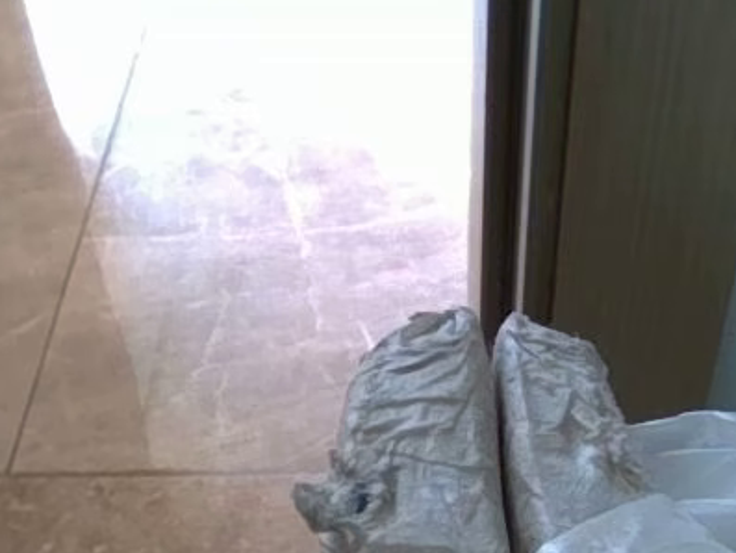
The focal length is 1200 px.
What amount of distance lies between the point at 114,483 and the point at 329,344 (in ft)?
0.776

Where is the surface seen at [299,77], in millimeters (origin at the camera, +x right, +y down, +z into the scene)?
(-83, -231, 1453)

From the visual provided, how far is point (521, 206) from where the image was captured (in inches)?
20.03

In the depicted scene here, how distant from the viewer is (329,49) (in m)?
1.496

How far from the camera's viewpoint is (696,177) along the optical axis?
0.475 metres

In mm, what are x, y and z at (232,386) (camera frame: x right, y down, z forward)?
(-122, 98, 1060)

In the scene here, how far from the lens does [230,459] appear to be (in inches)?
39.13

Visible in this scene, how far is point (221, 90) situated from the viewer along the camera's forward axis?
4.720ft

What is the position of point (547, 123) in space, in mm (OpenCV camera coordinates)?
(69, -58, 476)

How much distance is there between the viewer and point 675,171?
1.556 feet

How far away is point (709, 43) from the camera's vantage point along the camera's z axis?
1.443 feet

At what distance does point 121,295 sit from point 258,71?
41.3 cm

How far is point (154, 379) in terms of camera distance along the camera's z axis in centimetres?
107.3

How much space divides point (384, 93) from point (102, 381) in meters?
0.525

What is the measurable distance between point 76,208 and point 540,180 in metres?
0.864

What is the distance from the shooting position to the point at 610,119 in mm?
462
